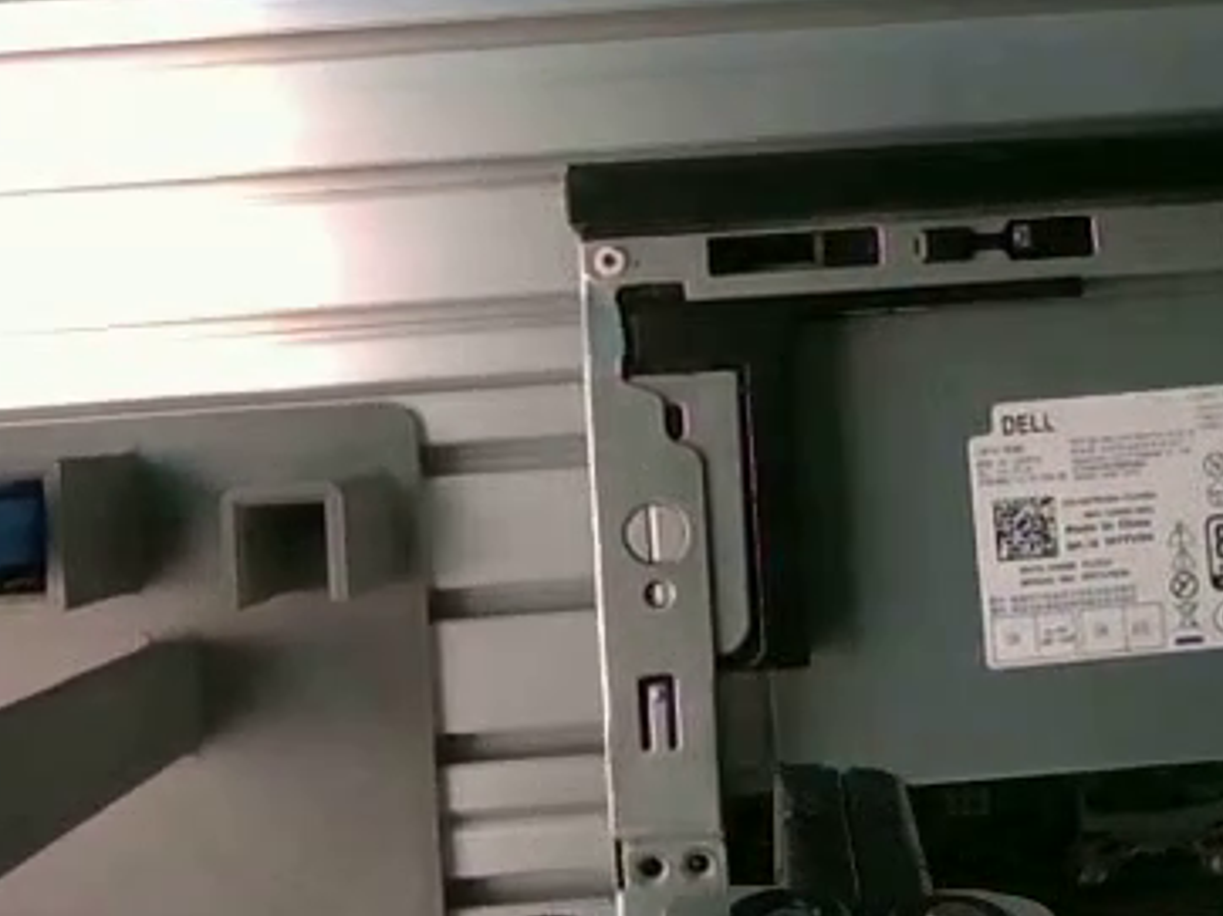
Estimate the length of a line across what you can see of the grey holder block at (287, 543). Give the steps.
Actual size ≈ 4.7 cm
Edge pixels: (220, 551), (398, 532)
Size in pixels = √((398 - 220)² + (551 - 532)²) = 179 px
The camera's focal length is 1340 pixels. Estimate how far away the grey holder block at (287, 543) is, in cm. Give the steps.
Depth = focal length · actual size / size in pixels = 1340 · 4.7 / 179 = 35.2 cm
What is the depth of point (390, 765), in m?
0.362
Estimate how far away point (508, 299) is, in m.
0.374
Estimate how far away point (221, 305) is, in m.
0.372
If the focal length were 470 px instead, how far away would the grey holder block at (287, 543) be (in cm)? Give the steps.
Depth = focal length · actual size / size in pixels = 470 · 4.7 / 179 = 12.3 cm
